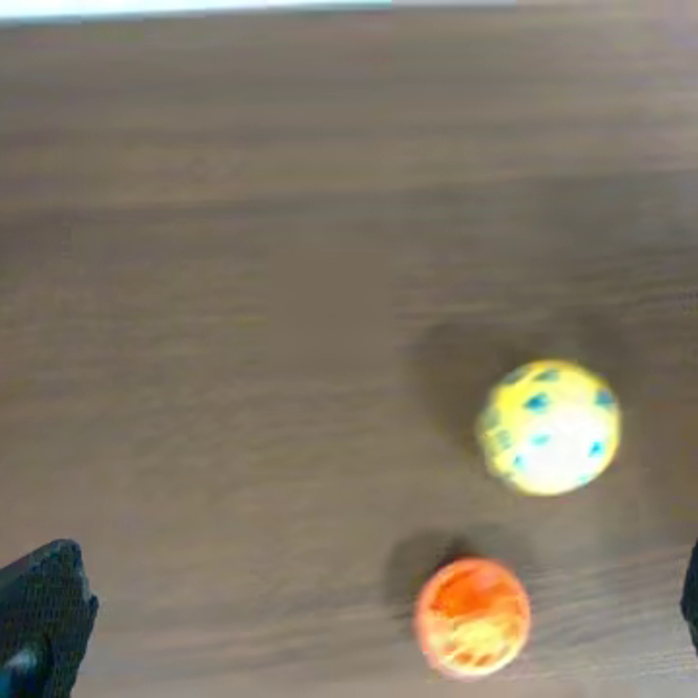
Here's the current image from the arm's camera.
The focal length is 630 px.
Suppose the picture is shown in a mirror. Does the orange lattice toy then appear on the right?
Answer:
No
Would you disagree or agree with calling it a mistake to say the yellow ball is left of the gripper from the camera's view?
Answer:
Agree
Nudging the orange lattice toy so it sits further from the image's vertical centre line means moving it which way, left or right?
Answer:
Right
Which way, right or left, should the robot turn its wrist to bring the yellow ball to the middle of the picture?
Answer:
Right
